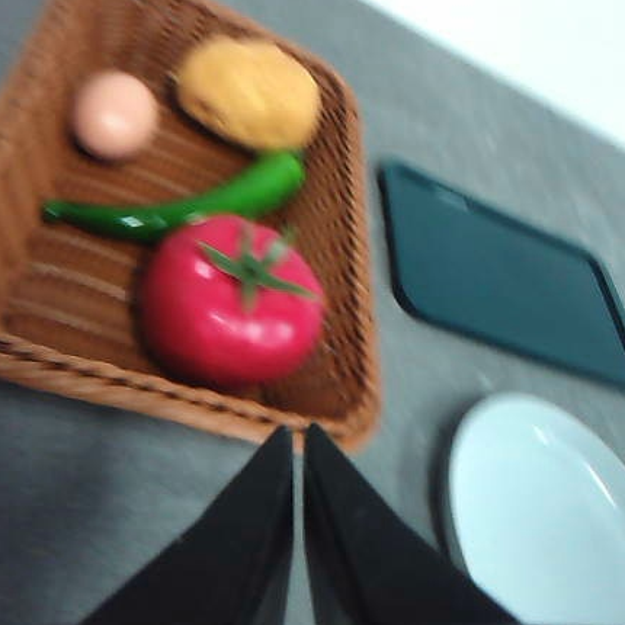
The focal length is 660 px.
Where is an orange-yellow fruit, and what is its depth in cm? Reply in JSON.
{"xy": [247, 90], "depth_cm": 38.5}
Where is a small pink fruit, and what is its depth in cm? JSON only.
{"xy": [115, 114], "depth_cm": 34.2}
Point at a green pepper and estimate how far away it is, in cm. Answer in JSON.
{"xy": [179, 204], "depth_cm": 34.6}
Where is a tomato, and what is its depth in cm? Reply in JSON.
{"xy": [233, 301], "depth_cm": 27.4}
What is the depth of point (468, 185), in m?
0.611
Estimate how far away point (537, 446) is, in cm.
44.1
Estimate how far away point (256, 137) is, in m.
0.406
